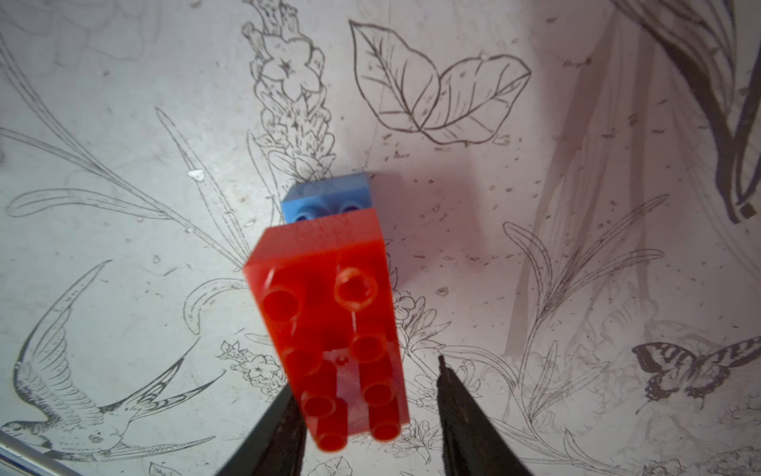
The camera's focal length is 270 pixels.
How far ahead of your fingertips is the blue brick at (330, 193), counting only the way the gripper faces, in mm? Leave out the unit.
28
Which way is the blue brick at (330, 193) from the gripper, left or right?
left
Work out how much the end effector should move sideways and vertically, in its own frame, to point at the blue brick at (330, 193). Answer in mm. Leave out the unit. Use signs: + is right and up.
(-16, 57)
